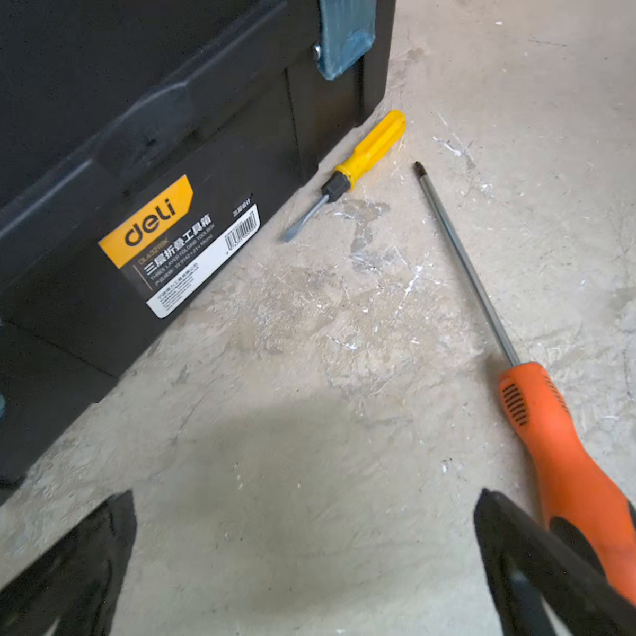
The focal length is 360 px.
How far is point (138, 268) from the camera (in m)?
0.174
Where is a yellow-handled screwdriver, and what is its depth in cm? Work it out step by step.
Location: (388, 131)
Edge pixels: (284, 241), (404, 115)
Apparent size = √((404 - 284)² + (241 - 115)²) = 174 px
Real size ≈ 12.6 cm
Depth = focal length × real size / apparent size = 360 × 12.6 / 174 = 26.1 cm
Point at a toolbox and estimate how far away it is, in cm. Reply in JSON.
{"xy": [53, 155], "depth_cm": 12.2}
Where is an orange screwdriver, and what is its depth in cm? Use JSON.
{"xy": [590, 515], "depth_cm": 13.3}
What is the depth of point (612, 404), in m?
0.174
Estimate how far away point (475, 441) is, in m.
0.175
